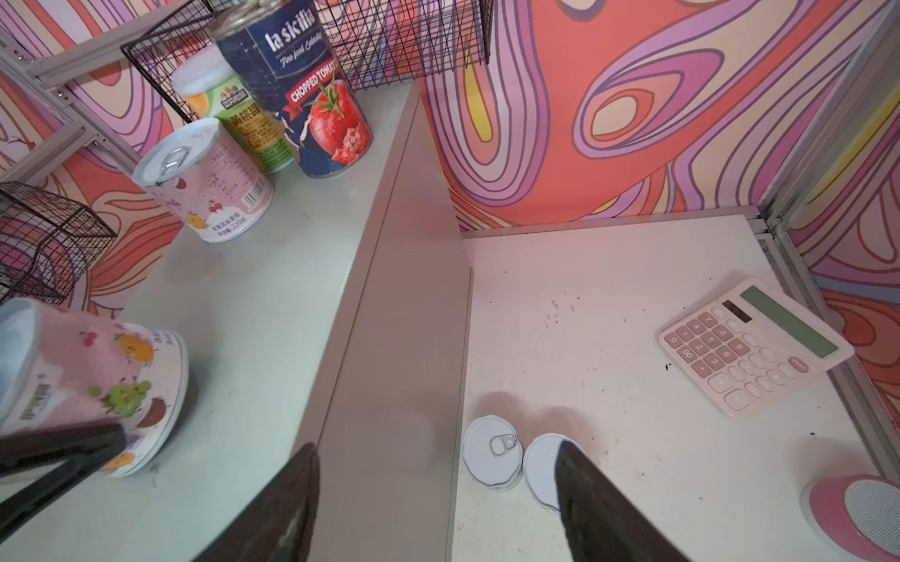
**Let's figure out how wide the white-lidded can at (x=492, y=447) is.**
Side to side, the width of the white-lidded can at (x=492, y=447) is about 7.3 centimeters.

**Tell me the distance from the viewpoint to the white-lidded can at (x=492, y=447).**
The distance from the camera to the white-lidded can at (x=492, y=447) is 38.7 centimeters.

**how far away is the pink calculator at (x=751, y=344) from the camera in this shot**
From where the picture was taken, the pink calculator at (x=751, y=344) is about 39.8 centimeters away.

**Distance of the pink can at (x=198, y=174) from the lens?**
From where the picture was taken, the pink can at (x=198, y=174) is about 23.3 centimeters away.

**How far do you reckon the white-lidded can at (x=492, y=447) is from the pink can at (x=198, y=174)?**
The white-lidded can at (x=492, y=447) and the pink can at (x=198, y=174) are 39.4 centimeters apart.

